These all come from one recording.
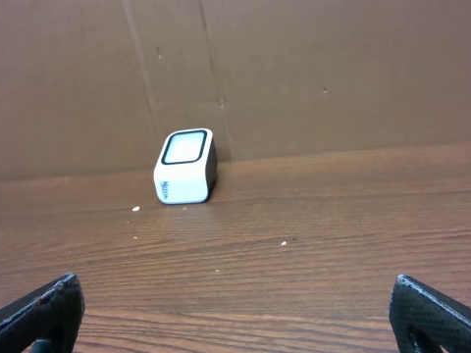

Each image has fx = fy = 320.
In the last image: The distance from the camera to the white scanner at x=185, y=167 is 0.509m.
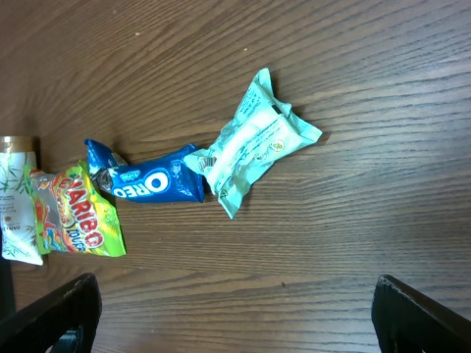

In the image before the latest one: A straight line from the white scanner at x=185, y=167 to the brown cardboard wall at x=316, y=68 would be 0.282m long.
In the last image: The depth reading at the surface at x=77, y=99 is 0.456m.
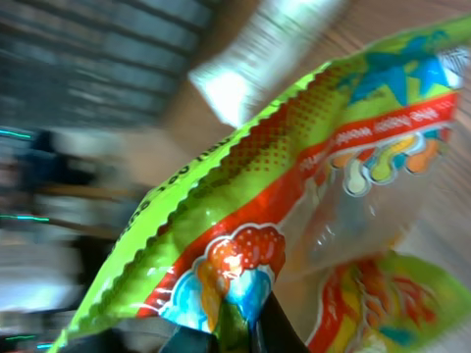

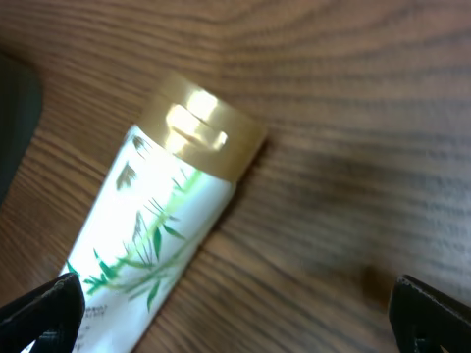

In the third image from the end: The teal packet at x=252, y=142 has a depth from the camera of 0.267m.
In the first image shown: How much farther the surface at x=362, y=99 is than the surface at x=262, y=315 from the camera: 0.254m.
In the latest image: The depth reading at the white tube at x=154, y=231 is 0.119m.
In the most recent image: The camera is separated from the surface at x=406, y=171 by 0.124m.
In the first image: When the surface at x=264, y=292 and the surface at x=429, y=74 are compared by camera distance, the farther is the surface at x=429, y=74.
